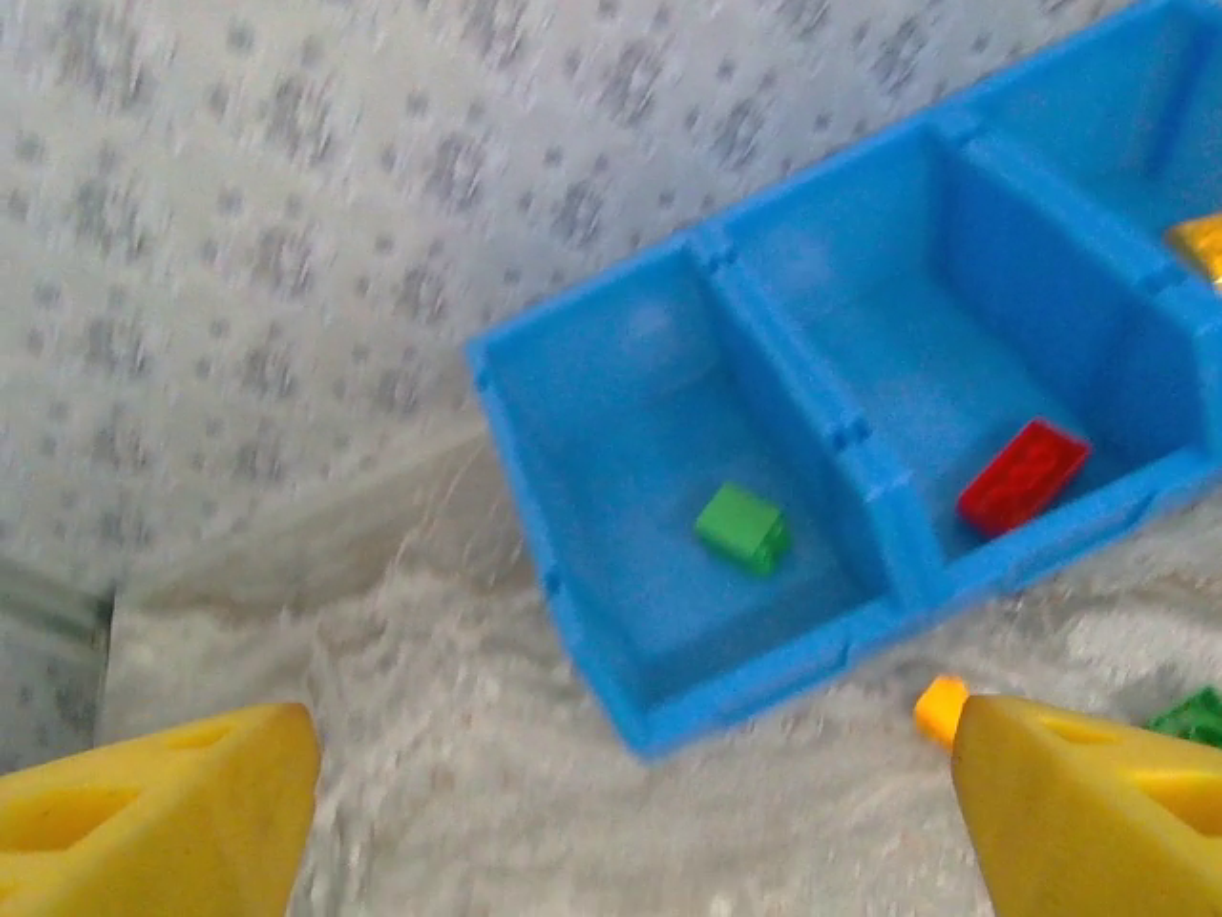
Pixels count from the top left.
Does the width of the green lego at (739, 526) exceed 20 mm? Yep
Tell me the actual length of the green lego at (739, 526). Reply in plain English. 50 mm.
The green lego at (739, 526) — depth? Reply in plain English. 409 mm, roughly.
